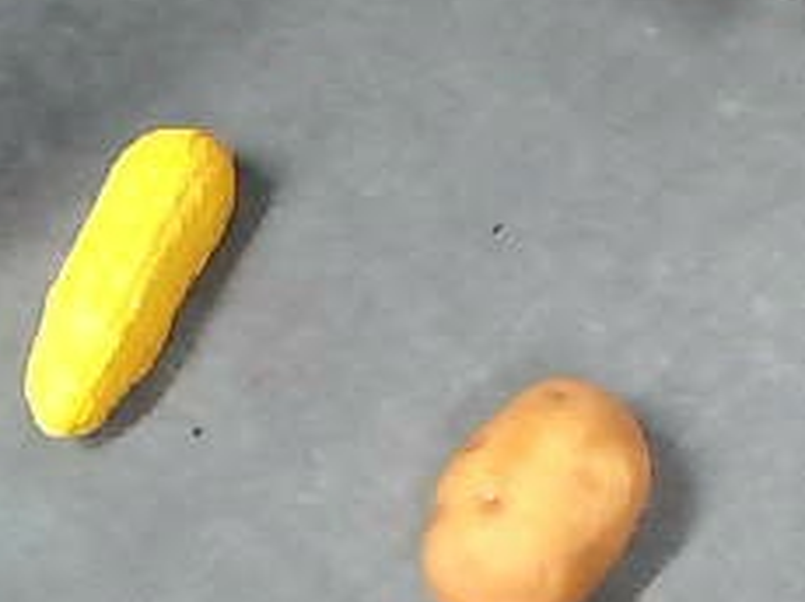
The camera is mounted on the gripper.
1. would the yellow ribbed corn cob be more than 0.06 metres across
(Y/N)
N
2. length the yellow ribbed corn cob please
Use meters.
around 0.13 metres
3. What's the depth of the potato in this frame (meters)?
around 0.49 metres
